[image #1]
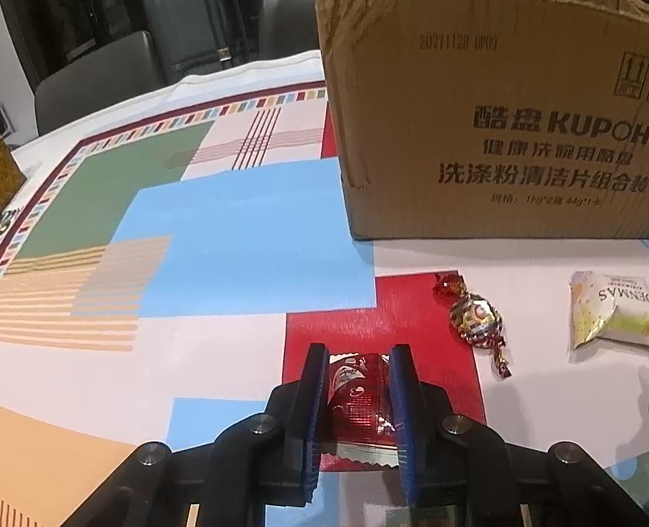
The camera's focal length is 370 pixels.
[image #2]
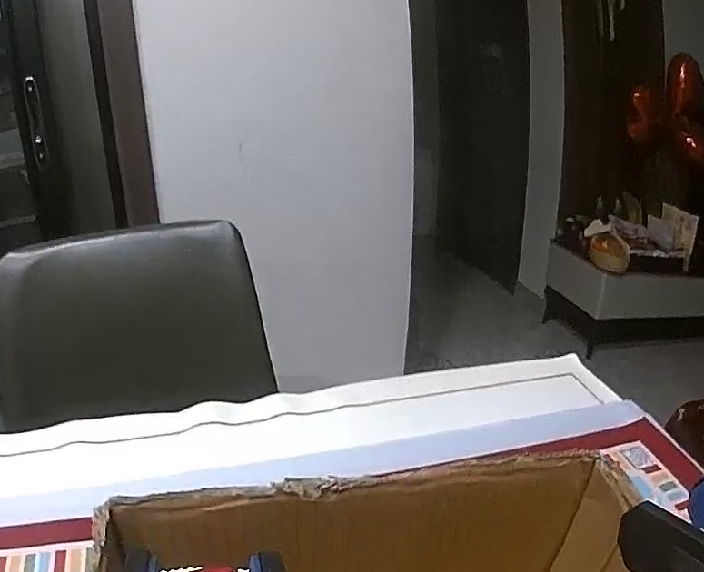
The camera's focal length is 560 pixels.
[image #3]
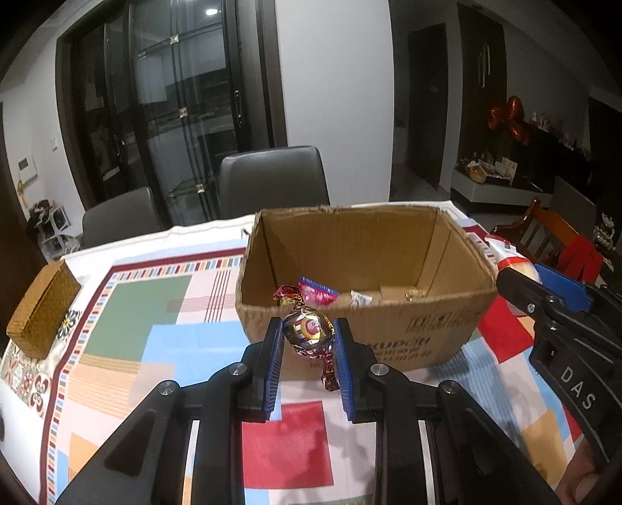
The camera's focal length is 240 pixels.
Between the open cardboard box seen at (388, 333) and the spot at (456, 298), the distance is 65 millimetres.
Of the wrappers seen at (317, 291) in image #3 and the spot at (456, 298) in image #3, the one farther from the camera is the wrappers seen at (317, 291) in image #3.
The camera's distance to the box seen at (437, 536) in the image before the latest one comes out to 238 millimetres.
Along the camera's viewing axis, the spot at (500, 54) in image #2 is 2719 millimetres out.
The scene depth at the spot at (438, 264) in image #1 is 208 millimetres.
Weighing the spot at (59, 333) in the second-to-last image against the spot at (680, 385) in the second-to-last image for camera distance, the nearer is the spot at (59, 333) in the second-to-last image.
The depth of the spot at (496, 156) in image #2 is 2935 millimetres.
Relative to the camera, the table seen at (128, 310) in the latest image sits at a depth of 366 millimetres.
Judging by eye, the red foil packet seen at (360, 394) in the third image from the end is 107 millimetres from the camera.
